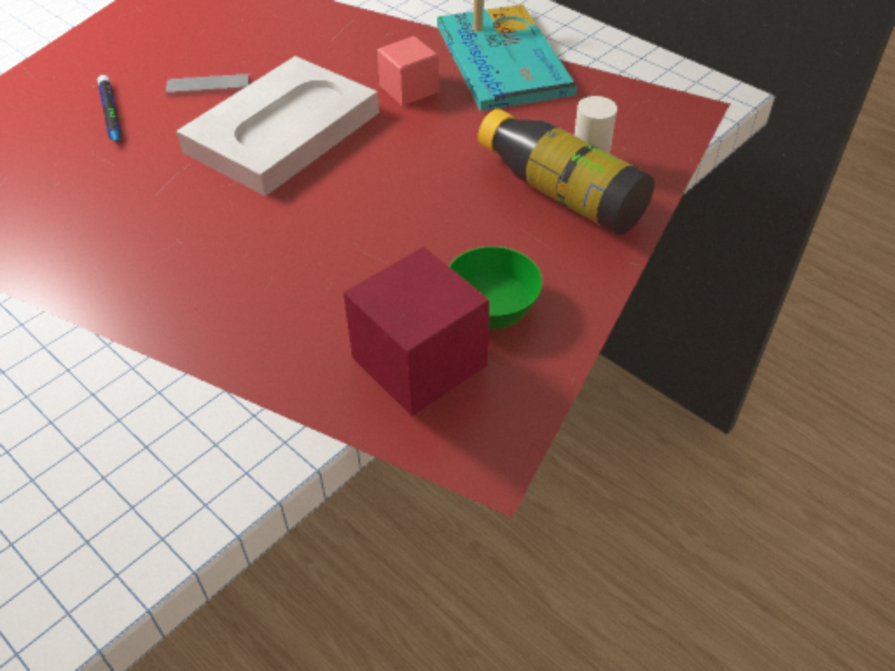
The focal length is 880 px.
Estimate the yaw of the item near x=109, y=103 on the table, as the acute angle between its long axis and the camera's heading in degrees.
Roughly 20°
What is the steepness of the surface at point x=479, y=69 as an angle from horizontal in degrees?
Roughly 0°
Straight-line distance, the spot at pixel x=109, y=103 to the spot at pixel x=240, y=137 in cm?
Roughly 12.4 centimetres
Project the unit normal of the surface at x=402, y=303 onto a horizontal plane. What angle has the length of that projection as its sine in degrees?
Roughly 0°
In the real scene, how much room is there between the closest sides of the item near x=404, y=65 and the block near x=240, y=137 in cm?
Roughly 2.0 centimetres
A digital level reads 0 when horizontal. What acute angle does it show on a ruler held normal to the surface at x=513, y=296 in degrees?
Roughly 90°
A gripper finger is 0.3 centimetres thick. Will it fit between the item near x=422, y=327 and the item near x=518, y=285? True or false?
True
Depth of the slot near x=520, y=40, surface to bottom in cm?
Roughly 0.3 centimetres
